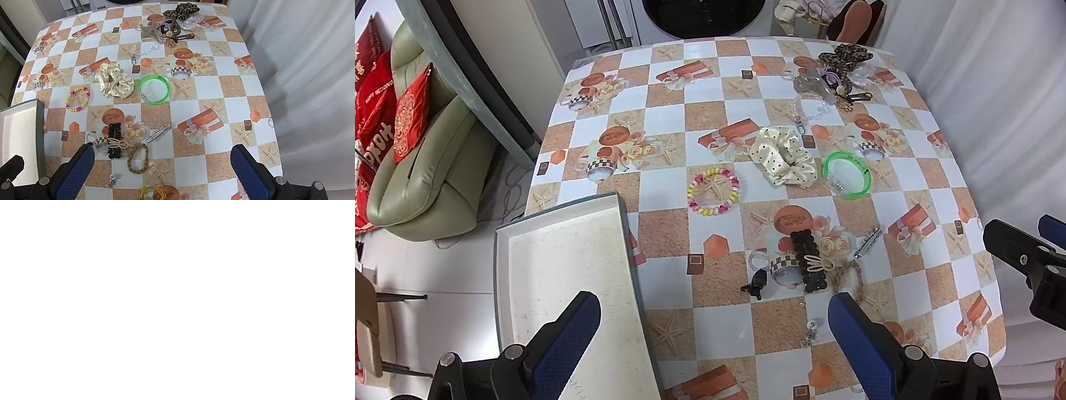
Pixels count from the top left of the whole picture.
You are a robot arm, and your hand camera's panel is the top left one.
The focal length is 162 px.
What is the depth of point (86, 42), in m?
0.455
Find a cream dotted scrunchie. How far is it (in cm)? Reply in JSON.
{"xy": [113, 80], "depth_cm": 36.7}
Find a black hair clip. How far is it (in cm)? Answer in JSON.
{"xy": [114, 140], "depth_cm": 31.8}
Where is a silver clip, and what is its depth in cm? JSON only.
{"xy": [159, 132], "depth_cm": 33.6}
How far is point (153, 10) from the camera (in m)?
0.506
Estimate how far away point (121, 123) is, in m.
0.351
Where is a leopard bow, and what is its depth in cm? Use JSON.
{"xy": [180, 12], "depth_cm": 46.5}
